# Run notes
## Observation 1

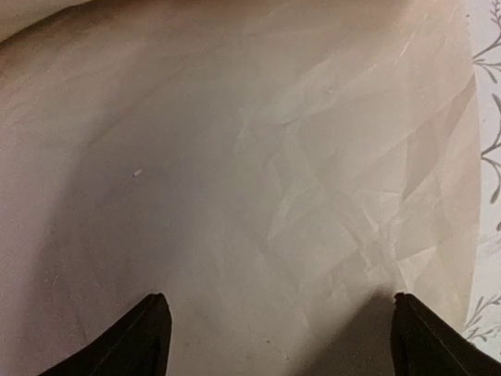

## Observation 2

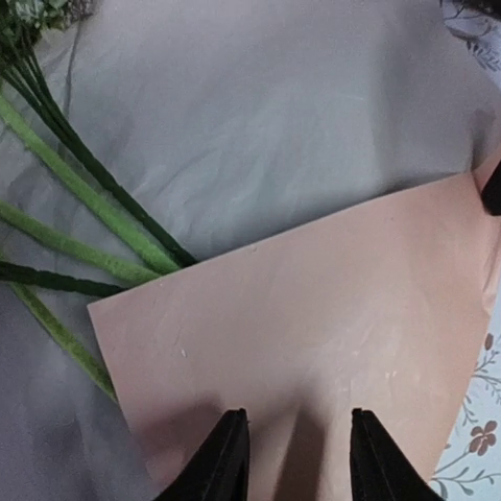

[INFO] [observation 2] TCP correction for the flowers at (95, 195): Left by 9.2 cm / up by 4.6 cm
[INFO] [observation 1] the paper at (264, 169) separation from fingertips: 5.0 cm
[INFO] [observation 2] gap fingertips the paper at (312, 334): 4.3 cm
